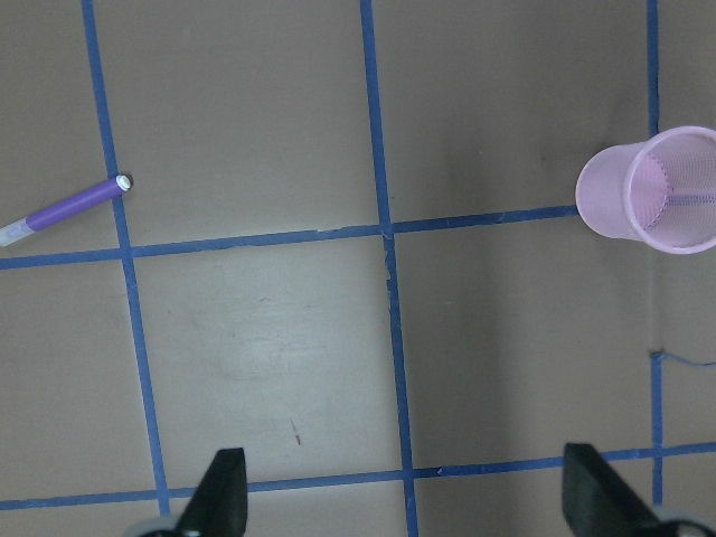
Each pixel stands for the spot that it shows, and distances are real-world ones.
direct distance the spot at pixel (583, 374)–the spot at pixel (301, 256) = 29 cm.
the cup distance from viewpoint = 46 cm.
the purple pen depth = 46 cm.
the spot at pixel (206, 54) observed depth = 45 cm.
